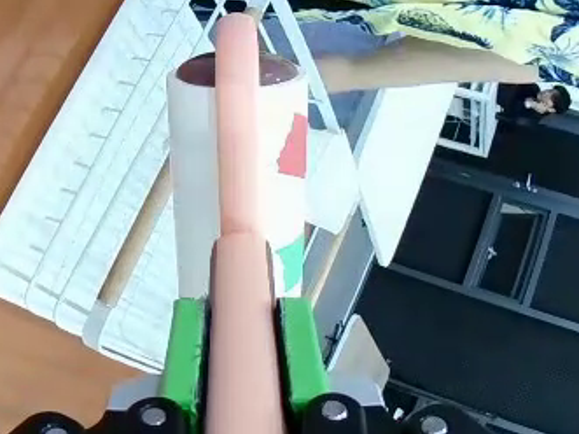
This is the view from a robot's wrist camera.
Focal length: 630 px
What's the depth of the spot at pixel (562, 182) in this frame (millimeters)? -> 5116
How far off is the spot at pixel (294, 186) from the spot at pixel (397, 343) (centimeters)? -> 508.7
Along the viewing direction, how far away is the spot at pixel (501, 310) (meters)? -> 4.909
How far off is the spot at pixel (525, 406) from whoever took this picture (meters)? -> 4.560
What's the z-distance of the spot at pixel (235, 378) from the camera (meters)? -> 0.121
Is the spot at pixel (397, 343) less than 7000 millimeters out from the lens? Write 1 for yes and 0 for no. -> 1
